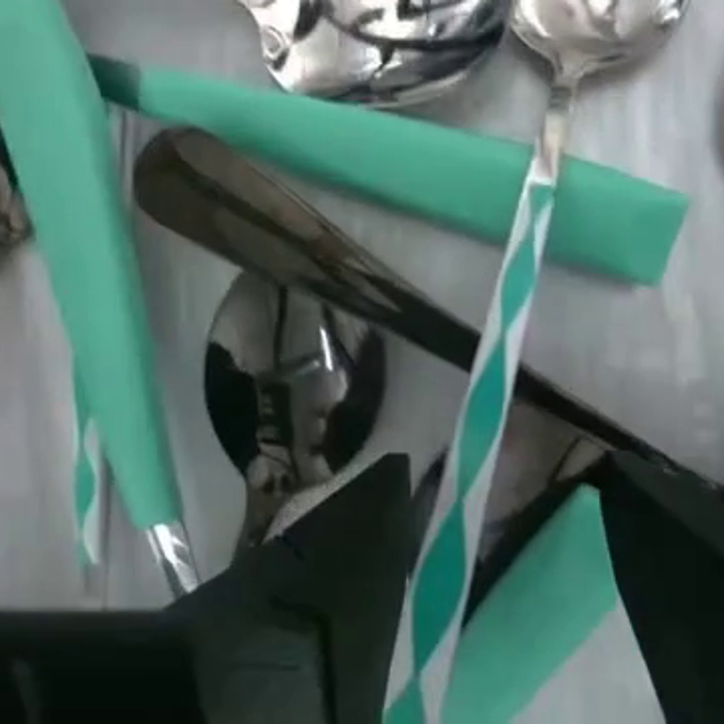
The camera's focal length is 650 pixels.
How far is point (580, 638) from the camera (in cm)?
13.0
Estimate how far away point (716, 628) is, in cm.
7.0
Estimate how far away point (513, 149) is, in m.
0.126
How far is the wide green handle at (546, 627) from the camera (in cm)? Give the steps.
True size ~ 2.1 cm
Edges: (495, 585), (574, 651)
Size in the image = sqrt((574 - 495)**2 + (651 - 585)**2) = 103 px
Depth = focal length * true size / size in the image = 650 * 2.1 / 103 = 13.3 cm
